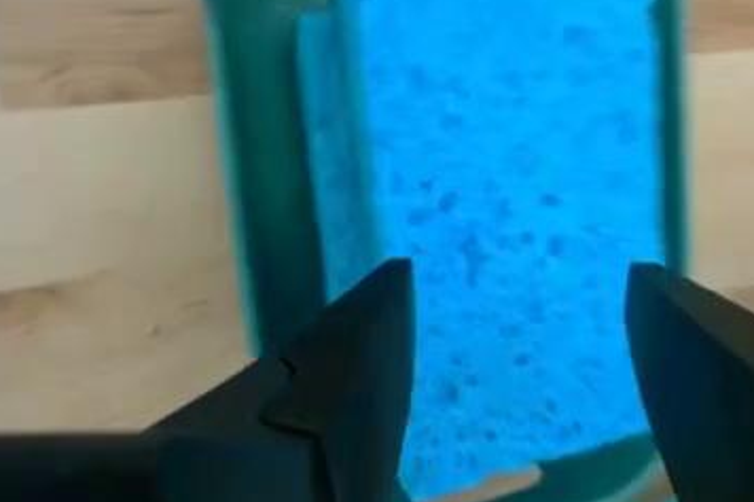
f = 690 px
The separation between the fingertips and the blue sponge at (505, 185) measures 3.0 centimetres.
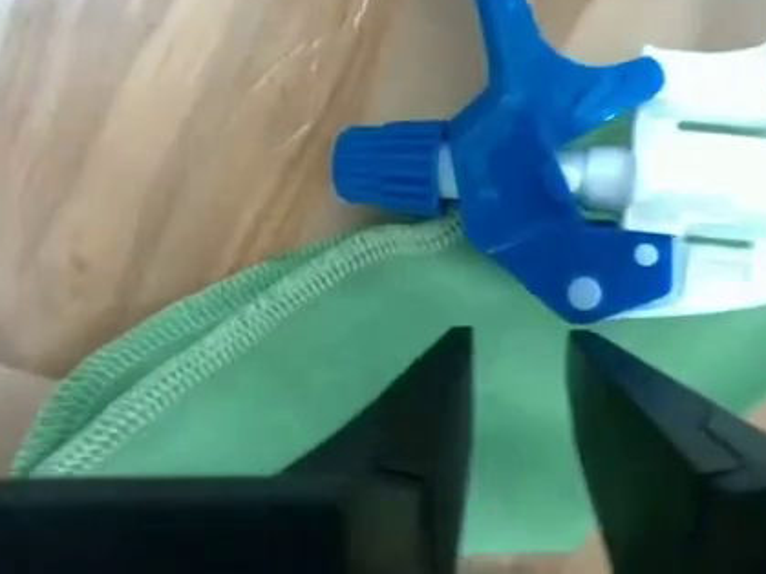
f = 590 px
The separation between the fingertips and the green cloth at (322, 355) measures 4.0 centimetres.
